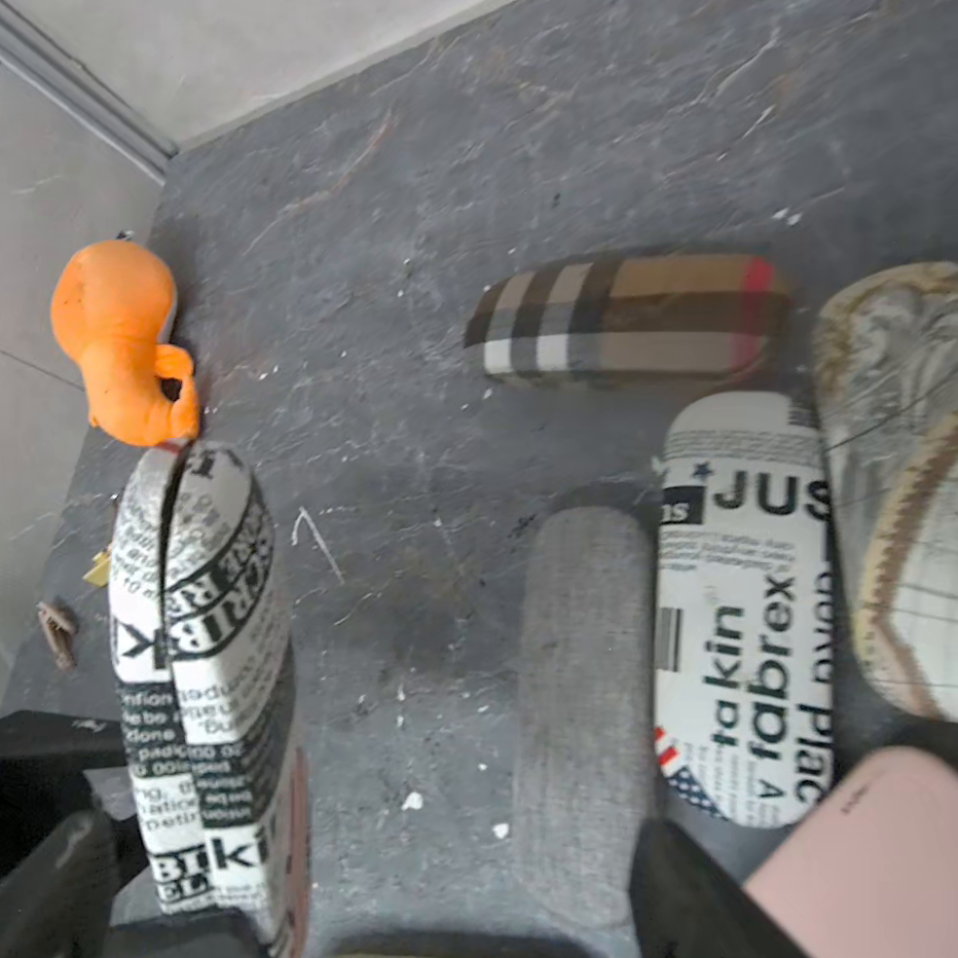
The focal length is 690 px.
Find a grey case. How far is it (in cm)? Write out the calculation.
Position in the image: (584, 671)
Edges: (516, 715), (651, 720)
Apparent span = √((651 − 516)² + (720 − 715)²) = 135 px
Actual span ≈ 5.7 cm
Depth = focal length × actual span ÷ apparent span = 690 × 5.7 ÷ 135 = 29.1 cm
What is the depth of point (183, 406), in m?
0.582
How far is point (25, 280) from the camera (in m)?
0.741
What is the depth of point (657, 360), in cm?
32.1
